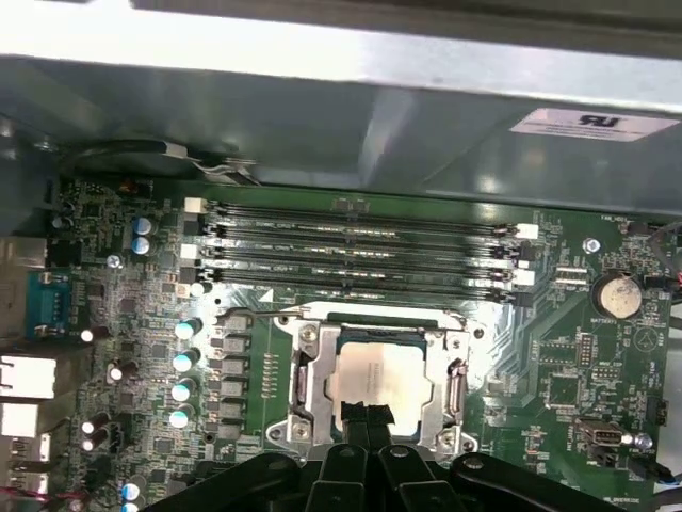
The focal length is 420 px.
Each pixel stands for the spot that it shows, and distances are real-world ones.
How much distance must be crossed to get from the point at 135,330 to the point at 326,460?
0.136 metres

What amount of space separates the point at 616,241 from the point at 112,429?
25.9 cm

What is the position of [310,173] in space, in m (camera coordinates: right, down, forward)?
(-0.014, -0.040, 0.191)

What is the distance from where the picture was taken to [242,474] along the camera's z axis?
10.3 centimetres

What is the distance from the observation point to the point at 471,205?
8.02 inches

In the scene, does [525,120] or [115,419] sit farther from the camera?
[115,419]

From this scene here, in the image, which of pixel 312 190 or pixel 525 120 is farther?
pixel 312 190

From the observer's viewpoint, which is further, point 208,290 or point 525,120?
point 208,290

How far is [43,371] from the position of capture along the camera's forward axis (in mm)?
173

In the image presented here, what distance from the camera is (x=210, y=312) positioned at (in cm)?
20.4

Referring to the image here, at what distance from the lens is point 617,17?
0.053 metres

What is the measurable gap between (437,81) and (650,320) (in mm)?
218

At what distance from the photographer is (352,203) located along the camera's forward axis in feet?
0.665

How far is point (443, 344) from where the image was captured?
0.201m

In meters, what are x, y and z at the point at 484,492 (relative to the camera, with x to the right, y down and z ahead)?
(0.035, 0.057, 0.103)

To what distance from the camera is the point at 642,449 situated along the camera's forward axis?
0.209 metres

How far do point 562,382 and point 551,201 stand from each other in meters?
0.090

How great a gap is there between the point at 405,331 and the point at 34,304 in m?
0.172

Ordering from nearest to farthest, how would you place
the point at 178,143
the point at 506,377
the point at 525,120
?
the point at 525,120 → the point at 178,143 → the point at 506,377

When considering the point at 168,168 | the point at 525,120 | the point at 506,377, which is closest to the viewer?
the point at 525,120

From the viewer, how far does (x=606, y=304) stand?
0.663 feet

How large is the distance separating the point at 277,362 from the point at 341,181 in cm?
9.2

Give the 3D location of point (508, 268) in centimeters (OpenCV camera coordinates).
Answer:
(7.9, 0.3, 19.7)
